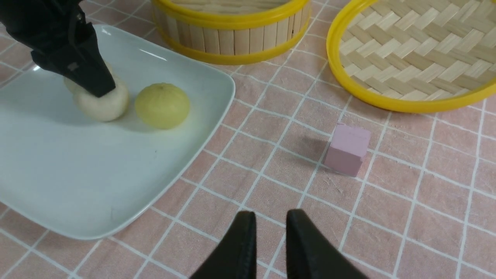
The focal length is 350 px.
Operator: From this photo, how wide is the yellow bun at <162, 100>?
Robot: Roughly 0.055 m.
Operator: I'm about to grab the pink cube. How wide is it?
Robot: Best guess: 0.034 m.
